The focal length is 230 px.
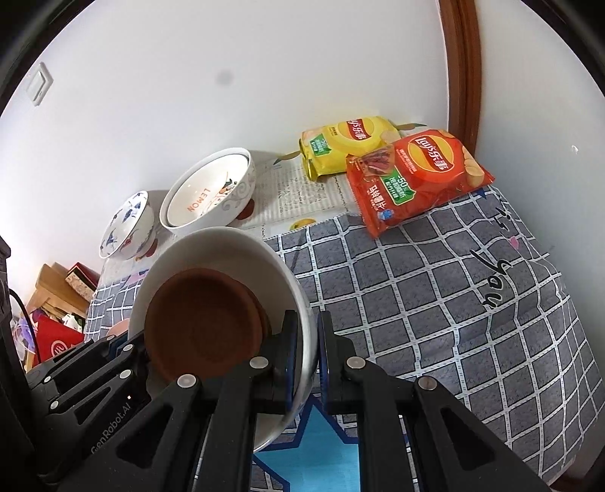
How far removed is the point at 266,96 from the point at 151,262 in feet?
1.304

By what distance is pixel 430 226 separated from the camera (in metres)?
0.271

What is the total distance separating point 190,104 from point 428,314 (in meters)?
0.497

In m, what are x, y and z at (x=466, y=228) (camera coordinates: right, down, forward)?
(0.208, -0.039, 0.251)

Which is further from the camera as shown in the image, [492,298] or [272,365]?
[492,298]

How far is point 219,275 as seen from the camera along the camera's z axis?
11.5 cm

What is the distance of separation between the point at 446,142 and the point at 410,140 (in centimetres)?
5.1

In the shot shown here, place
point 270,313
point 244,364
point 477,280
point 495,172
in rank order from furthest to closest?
point 495,172 → point 477,280 → point 270,313 → point 244,364

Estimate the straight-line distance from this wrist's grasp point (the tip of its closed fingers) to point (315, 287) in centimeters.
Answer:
14.5

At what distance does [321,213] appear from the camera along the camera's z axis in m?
0.328

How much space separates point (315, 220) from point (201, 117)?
1.000 feet

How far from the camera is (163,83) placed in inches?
10.62

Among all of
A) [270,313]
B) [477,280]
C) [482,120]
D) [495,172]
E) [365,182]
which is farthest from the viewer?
[495,172]

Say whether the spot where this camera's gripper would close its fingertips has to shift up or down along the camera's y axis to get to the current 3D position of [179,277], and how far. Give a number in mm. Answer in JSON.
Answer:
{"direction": "up", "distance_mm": 25}

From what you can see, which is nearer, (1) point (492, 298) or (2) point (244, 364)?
(2) point (244, 364)

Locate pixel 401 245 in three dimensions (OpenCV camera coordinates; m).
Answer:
(0.111, -0.015, 0.259)

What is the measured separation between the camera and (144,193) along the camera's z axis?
16.52 inches

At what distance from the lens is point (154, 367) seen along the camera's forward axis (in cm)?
9.9

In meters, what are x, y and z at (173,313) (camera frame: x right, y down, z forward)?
(-0.076, 0.031, 0.114)

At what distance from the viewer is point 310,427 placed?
7.52 inches

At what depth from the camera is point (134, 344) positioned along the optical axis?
10.0 centimetres

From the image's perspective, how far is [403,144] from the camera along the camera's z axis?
0.864 ft

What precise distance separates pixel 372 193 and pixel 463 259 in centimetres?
13.4

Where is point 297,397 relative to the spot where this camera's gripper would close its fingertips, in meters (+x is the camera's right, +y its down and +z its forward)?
(-0.005, 0.018, -0.049)

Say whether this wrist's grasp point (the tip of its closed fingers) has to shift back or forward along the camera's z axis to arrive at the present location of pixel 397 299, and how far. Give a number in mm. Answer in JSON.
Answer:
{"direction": "forward", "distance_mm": 107}

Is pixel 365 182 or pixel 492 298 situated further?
pixel 365 182

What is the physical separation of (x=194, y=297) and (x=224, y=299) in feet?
0.063
